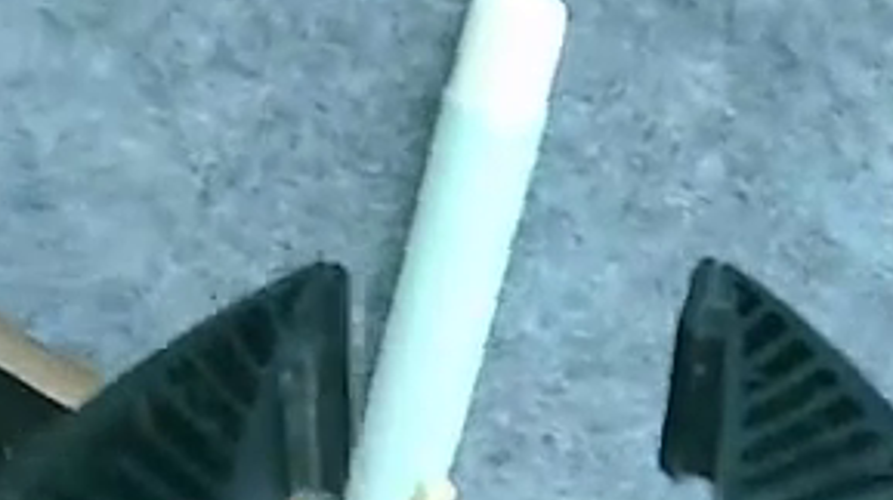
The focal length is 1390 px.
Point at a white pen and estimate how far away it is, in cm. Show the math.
Position in the image: (458, 208)
Opposite edges: (375, 377), (471, 400)
Apparent size = sqrt((471 - 375)^2 + (400 - 377)^2) = 99 px
Actual size ≈ 1.2 cm
Distance from the camera = focal length * actual size / apparent size = 1390 * 1.2 / 99 = 16.8 cm
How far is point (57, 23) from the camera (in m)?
0.17
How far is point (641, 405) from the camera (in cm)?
17.5
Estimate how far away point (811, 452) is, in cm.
10.2
